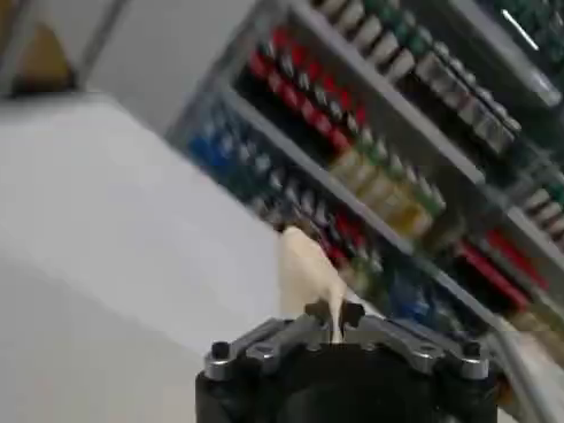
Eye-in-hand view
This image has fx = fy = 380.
Q1. Work out how far the point at (x=20, y=250) is from the camera's viewpoint. Roughly is fine. Don't use digits.
A1. Thirty centimetres

Q2. How far into the scene is the point at (x=193, y=85), counting from the camera? Roughly is fine. Don't use digits.
A2. One hundred ninety-one centimetres

Q3. For the point at (x=89, y=182) and the point at (x=82, y=287), whose distance to the camera is larger?
A3. The point at (x=89, y=182)

Q4. Tell me the distance between the camera and the point at (x=149, y=267). Roughly is fine. Don't use digits.
A4. Thirty-eight centimetres

Q5. Judging from the image, how far is the point at (x=500, y=29) from the point at (x=271, y=36)? Roughly is fine. Don't use digits.
A5. Seventy-two centimetres

Q6. How far do you reckon the point at (x=82, y=287) is from the point at (x=149, y=267)? Roughly is fine. Don't use digits.
A6. Seven centimetres

